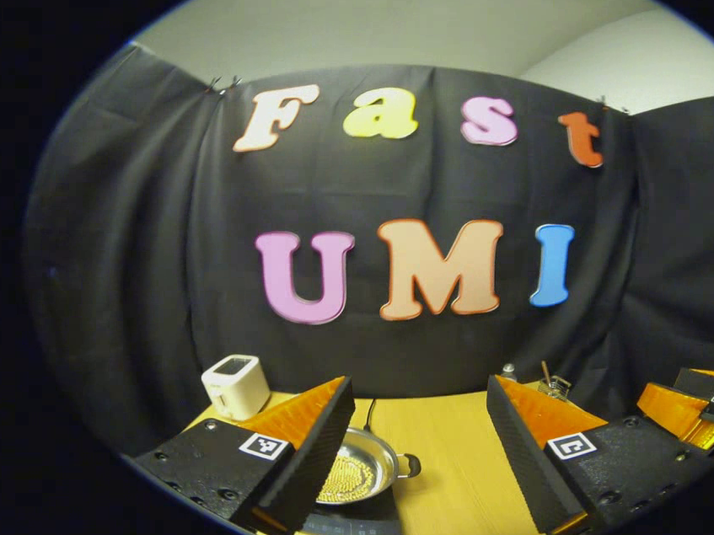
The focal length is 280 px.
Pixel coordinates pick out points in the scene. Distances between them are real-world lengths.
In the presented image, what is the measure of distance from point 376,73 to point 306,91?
0.277m

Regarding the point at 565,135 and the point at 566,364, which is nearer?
the point at 565,135

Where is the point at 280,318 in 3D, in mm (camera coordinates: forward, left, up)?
(805, 244, -178)

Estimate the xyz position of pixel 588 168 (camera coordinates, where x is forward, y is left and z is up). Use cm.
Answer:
(66.8, -84.5, 43.6)

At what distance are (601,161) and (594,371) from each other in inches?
40.47

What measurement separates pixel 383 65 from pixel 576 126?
0.817 meters

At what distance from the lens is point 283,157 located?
2.670 feet

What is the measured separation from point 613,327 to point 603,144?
2.920ft

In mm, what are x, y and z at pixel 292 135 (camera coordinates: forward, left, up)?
(817, 251, 508)

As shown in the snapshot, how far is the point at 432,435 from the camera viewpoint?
57.2 cm

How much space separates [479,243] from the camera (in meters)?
0.721

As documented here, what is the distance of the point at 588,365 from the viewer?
2.493ft

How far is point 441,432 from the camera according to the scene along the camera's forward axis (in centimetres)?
58.0

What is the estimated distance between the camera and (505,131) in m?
0.697

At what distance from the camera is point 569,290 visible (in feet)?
2.385

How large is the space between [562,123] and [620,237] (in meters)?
0.564

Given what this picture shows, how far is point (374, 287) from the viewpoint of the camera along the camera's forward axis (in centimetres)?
76.8

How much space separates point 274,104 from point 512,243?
40.37 inches

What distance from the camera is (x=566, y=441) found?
0.048 m
